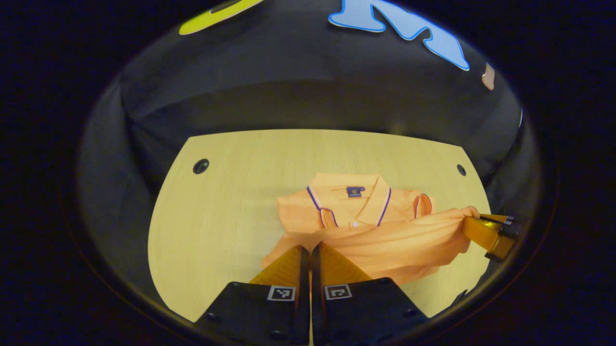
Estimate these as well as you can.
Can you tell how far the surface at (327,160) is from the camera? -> About 13.6 inches from the camera.
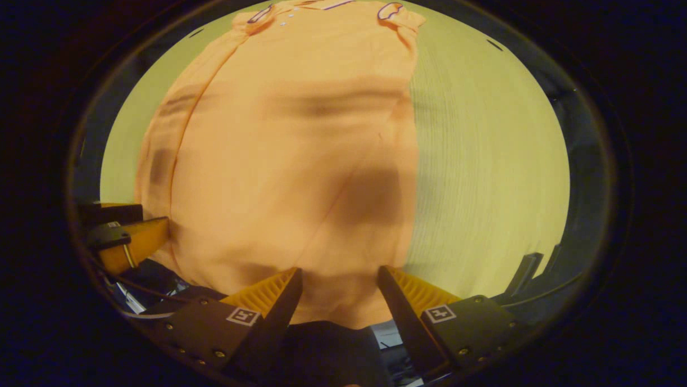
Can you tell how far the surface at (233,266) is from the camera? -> About 4.8 inches from the camera.
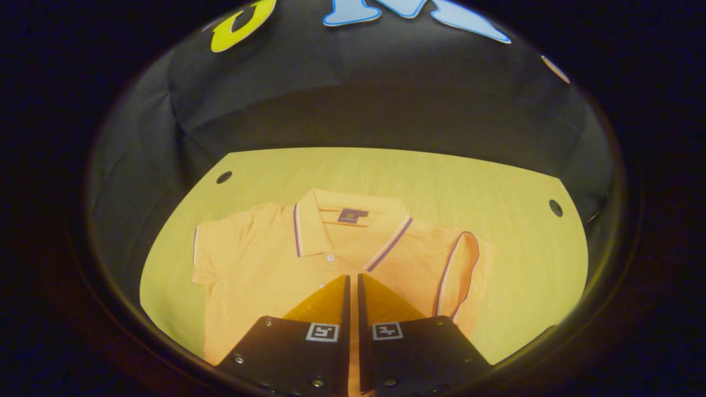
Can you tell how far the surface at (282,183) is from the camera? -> About 13.8 inches from the camera.
